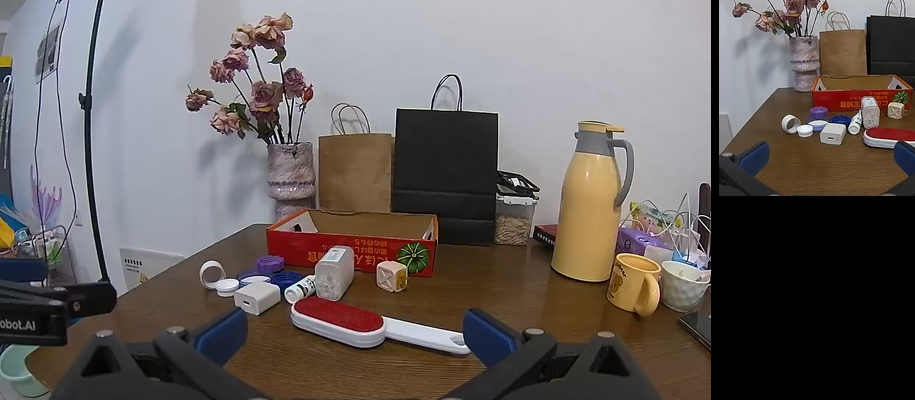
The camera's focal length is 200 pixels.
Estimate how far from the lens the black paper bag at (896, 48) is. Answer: Looks like 76.6 centimetres.
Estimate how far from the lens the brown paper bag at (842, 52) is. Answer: Looks like 83.7 centimetres.
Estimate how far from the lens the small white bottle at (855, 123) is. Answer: Looks like 47.8 centimetres.
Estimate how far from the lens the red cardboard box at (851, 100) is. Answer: Looks like 60.7 centimetres.
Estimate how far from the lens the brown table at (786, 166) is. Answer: Looks like 37.4 centimetres.
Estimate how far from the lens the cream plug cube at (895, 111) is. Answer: Looks like 53.4 centimetres.
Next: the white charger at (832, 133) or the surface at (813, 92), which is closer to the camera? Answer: The white charger at (832, 133), I think.
